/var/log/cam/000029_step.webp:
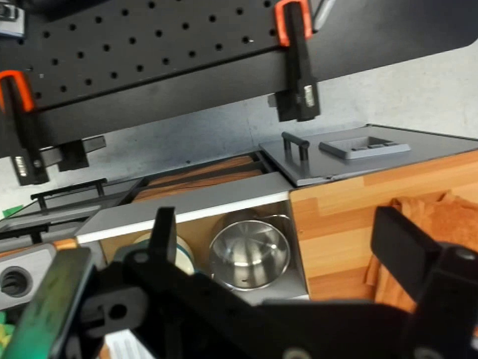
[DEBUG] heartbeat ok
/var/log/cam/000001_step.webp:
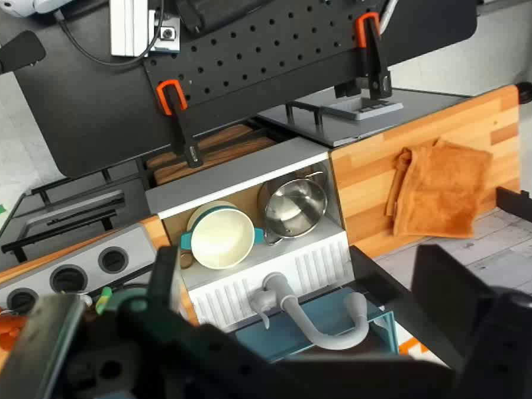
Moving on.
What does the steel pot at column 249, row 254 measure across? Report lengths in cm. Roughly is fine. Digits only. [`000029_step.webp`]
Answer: 13
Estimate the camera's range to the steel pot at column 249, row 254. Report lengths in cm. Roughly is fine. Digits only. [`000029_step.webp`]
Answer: 62
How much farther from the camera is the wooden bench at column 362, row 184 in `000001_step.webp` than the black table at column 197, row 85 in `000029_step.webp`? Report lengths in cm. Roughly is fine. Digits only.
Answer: 44
